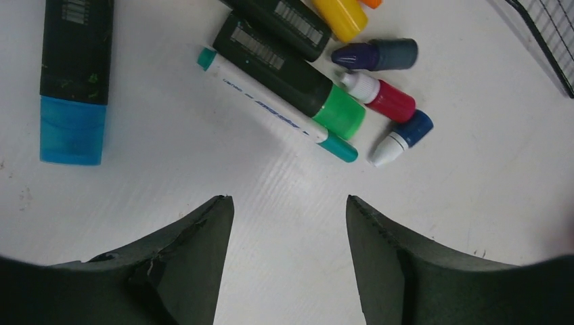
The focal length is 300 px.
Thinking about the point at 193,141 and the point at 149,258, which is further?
the point at 193,141

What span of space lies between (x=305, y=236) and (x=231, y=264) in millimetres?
58

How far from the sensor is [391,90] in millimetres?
200

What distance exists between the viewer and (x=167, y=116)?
0.551 ft

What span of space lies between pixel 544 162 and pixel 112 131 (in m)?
0.41

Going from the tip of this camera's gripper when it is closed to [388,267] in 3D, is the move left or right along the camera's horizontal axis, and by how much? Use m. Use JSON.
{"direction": "right", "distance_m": 0.028}

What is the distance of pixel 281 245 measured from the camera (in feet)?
0.71

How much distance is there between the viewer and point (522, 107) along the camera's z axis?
282 millimetres

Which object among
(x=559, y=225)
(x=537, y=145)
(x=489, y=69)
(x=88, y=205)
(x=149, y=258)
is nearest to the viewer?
(x=149, y=258)

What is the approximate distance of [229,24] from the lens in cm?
15.6

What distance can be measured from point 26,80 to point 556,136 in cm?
45.3

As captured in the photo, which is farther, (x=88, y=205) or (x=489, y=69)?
(x=489, y=69)

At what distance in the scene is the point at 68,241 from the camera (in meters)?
0.16

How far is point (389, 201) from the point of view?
0.810 feet

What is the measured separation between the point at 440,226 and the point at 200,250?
25.4cm

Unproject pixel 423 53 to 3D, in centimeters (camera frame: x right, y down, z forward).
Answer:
(10.1, -8.6, 22.3)

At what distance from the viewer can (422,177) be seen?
254 millimetres

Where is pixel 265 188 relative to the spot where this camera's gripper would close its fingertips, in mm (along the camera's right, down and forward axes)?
(-16, -2, 52)

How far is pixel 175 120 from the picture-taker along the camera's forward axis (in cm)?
17.0

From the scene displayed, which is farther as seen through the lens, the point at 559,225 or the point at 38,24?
the point at 559,225

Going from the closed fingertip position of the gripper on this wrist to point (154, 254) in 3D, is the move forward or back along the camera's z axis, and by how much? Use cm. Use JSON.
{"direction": "back", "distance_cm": 7.5}

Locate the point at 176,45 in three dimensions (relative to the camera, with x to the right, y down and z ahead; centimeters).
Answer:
(-6.3, -6.6, 16.1)

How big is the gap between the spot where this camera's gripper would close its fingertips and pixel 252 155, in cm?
5.5

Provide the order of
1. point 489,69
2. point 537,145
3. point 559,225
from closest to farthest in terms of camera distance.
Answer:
1. point 489,69
2. point 537,145
3. point 559,225

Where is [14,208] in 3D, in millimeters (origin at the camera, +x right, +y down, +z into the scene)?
(-144, 23, 151)

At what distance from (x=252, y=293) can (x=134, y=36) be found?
7.22 inches

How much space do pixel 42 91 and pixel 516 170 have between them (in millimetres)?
391
